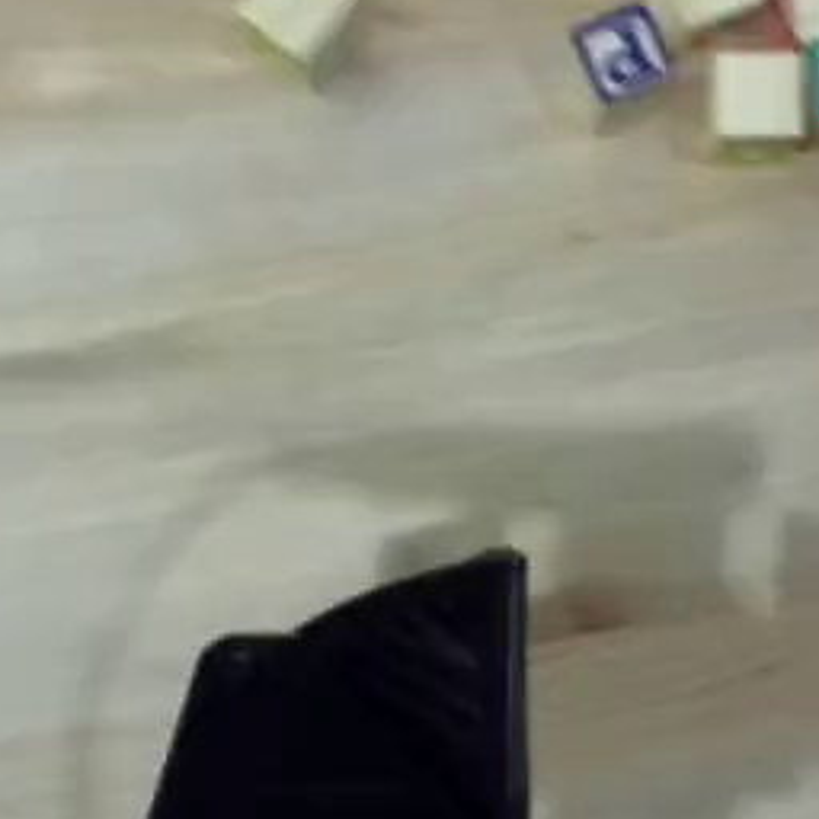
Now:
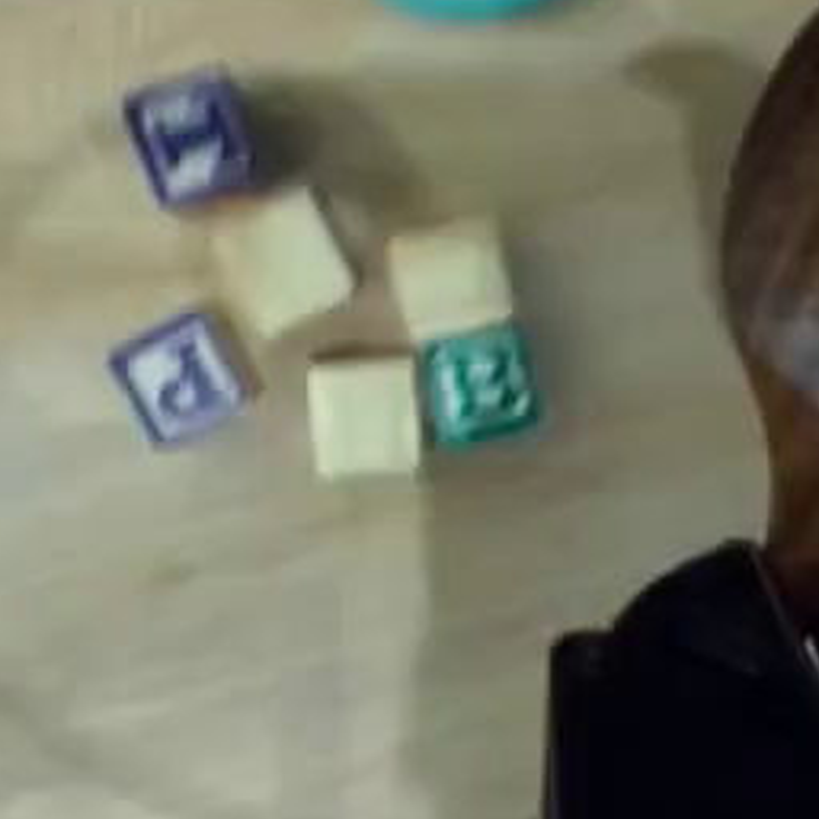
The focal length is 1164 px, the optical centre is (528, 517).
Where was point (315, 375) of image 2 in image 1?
[722, 60]
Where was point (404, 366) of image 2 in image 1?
[793, 57]
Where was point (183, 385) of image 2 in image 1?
[624, 58]
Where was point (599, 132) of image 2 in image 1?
out of view
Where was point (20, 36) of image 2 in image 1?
out of view
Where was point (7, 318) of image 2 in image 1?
[479, 31]
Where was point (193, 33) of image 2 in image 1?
out of view
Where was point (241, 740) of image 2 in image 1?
[618, 382]
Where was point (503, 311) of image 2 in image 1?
out of view
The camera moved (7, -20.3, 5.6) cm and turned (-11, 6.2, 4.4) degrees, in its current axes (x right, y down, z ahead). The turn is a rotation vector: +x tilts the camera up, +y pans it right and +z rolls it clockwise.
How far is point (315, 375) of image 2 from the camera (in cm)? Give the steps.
Same point in image 1: (722, 60)
Lens distortion: small
Corrected for the turn = (722, 60) rotated by (11, -6.2, -4.4) degrees = (560, -226)
Shift in y = -226 − 375 = -601 px
Pixels from centre = -226 − 517 = -743 px
Depth = (focal length × move down − pixels from centre × move ahead) ÷ shift = (1164 × (-20.3) − (-743) × 5.6) ÷ (-601) = (-23629.2 − (-4160.8)) ÷ (-601) = -19468.4 ÷ (-601) = 32.4 cm
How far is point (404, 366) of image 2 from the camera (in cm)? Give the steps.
Same point in image 1: (793, 57)
Lens distortion: small
Corrected for the turn = (793, 57) rotated by (11, -6.2, -4.4) degrees = (635, -231)
Shift in y = -231 − 366 = -597 px
Pixels from centre = -231 − 517 = -748 px
Depth = (focal length × move down − pixels from centre × move ahead) ÷ shift = (1164 × (-20.3) − (-748) × 5.6) ÷ (-597) = (-23629.2 − (-4188.8)) ÷ (-597) = -19440.4 ÷ (-597) = 32.6 cm
